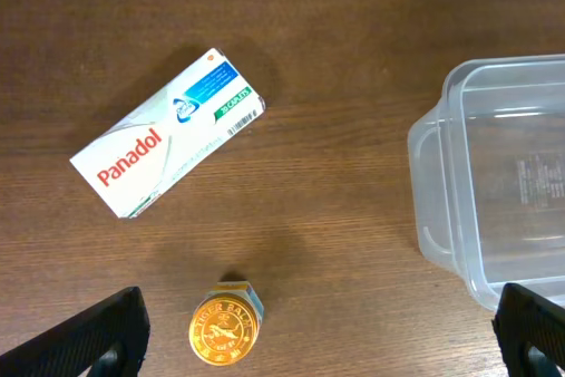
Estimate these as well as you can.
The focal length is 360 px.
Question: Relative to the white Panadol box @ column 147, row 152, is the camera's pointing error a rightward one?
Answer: Yes.

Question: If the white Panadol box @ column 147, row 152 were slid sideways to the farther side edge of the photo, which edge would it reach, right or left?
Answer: Right.

